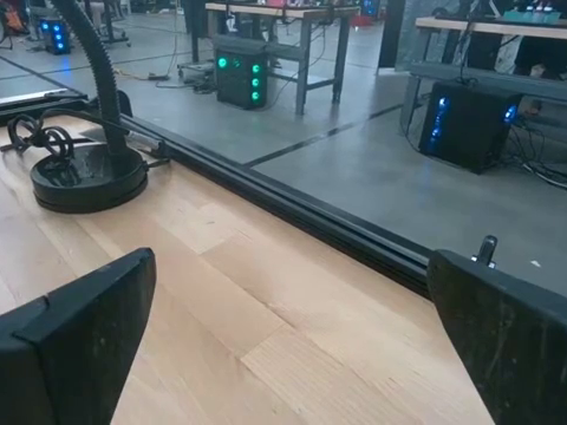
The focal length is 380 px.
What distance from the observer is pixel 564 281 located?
63.21 inches

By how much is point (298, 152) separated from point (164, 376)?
7.896 feet

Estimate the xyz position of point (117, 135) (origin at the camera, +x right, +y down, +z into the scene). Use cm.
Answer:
(-19.8, -9.2, 44.0)

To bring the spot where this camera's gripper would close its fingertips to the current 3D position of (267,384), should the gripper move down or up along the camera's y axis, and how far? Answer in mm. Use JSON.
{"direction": "down", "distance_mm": 90}

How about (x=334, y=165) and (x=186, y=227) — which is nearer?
(x=186, y=227)

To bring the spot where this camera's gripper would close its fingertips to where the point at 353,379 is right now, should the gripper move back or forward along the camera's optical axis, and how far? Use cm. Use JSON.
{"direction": "forward", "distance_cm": 14.1}

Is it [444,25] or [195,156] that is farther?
[444,25]

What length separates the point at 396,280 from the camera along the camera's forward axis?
339 millimetres

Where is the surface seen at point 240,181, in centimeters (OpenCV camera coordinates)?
(-5.2, -3.7, 45.1)

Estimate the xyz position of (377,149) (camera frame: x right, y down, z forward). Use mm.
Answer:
(640, -437, 2710)

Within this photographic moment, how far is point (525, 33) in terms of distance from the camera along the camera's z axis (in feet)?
6.76

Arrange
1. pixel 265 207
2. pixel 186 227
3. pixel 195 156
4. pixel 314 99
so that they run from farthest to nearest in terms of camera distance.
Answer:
pixel 314 99, pixel 195 156, pixel 265 207, pixel 186 227

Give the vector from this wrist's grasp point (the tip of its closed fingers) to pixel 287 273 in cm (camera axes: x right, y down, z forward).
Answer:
(0.1, 3.4, 22.9)

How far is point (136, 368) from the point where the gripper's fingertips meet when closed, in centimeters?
18.5

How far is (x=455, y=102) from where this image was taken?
236.5 cm

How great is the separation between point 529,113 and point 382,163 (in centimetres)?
111.1

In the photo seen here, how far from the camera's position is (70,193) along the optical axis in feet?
1.29

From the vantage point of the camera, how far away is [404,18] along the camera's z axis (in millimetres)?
3086

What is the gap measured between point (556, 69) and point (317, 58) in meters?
2.07

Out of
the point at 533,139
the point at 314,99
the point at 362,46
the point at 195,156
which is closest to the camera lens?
the point at 195,156

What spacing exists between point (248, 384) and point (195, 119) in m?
3.05

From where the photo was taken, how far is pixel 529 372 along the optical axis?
0.246 feet

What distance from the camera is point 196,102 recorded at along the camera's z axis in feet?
11.52

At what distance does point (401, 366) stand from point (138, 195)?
33.1 centimetres

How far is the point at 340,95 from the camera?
3775 millimetres

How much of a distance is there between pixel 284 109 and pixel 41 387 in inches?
136.13

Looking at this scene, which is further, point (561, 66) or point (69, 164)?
point (561, 66)
